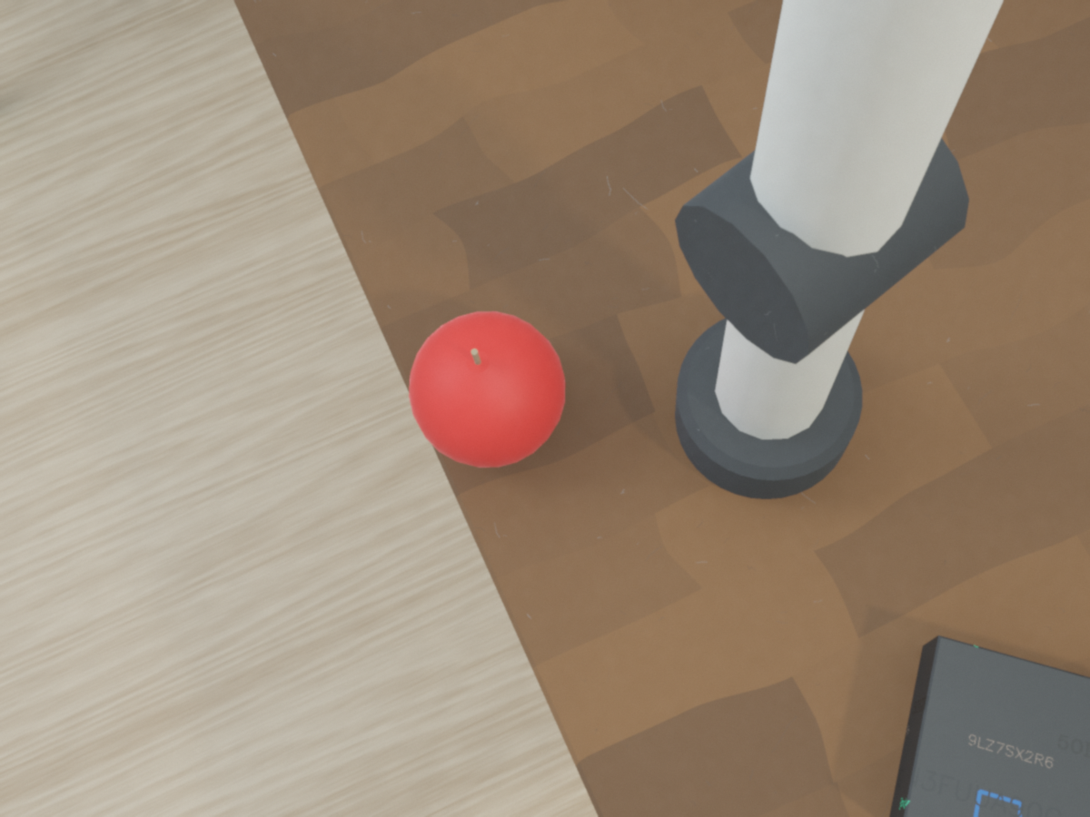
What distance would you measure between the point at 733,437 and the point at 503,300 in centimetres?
12.8

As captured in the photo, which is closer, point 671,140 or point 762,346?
point 762,346

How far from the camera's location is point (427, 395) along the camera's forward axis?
44.6cm

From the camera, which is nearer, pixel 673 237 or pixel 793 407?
pixel 793 407

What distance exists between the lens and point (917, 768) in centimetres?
40.7

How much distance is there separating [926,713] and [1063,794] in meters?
0.051

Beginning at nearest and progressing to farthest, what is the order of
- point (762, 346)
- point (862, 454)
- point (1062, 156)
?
1. point (762, 346)
2. point (862, 454)
3. point (1062, 156)

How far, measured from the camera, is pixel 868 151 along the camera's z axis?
25.6 centimetres

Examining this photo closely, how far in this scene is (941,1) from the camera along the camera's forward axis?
0.685 feet

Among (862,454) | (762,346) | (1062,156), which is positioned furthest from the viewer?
(1062,156)

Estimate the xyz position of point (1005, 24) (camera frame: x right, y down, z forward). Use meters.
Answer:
(0.218, -0.181, 0.543)

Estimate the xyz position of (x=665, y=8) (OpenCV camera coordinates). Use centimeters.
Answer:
(5.9, -19.5, 56.2)

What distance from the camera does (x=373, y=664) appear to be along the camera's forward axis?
1126mm

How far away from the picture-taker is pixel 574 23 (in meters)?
0.563

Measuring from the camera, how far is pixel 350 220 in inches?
21.03

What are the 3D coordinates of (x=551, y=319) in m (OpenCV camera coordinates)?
(0.003, -0.040, 0.509)

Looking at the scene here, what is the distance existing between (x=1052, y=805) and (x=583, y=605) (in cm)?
18.3

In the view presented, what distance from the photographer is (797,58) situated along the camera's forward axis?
0.798 ft

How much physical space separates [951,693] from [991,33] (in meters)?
0.314

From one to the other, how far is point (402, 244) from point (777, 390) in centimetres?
20.8

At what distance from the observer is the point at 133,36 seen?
1.416 metres

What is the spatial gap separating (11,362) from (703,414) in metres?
1.050
